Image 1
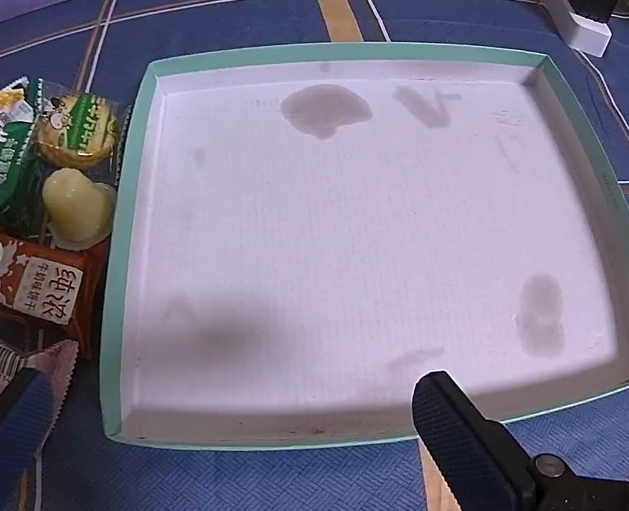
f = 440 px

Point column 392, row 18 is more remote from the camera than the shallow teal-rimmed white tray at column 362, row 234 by 9 centimetres.
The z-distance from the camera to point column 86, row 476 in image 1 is 17 centimetres.
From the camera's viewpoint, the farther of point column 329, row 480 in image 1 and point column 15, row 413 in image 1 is point column 329, row 480 in image 1.
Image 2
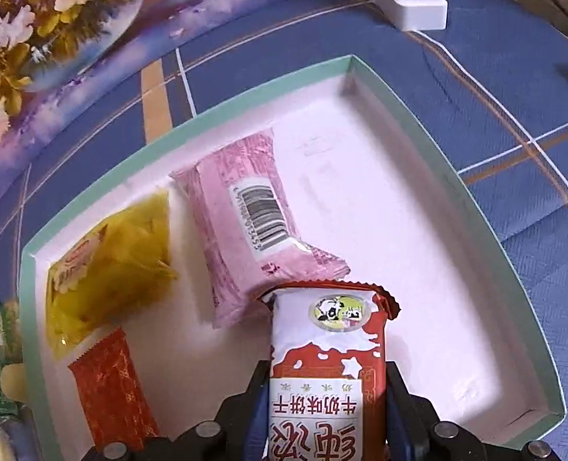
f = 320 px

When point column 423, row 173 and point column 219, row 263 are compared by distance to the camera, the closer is point column 219, row 263.
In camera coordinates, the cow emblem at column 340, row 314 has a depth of 10 centimetres.
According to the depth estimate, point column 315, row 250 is 13 centimetres from the camera.
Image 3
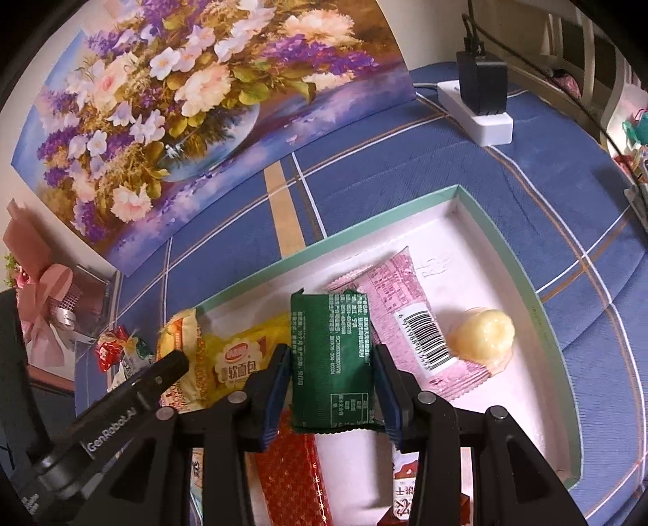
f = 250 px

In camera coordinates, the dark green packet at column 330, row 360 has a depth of 11 centimetres.
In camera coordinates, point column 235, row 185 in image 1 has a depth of 24 centimetres.
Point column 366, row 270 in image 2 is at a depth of 15 centimetres.
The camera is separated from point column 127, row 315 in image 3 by 34 centimetres.
